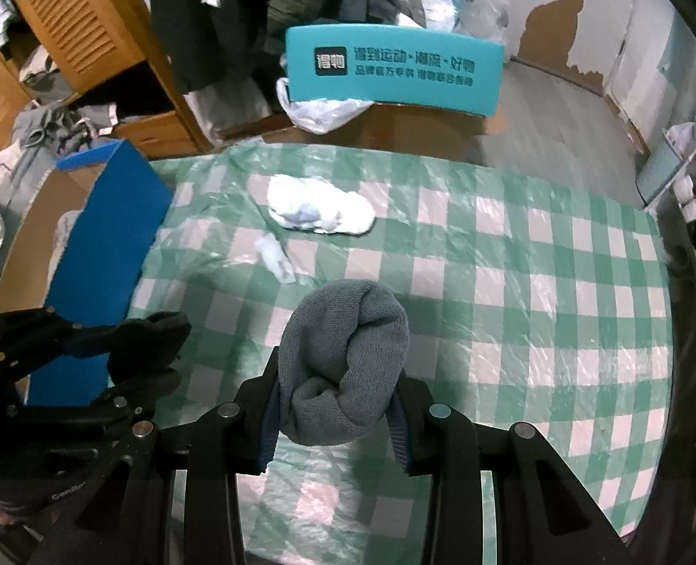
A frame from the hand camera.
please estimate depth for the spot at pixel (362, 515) 17.4 cm
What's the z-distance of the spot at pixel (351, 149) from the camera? 27.7 cm
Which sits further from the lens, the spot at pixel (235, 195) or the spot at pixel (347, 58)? the spot at pixel (347, 58)
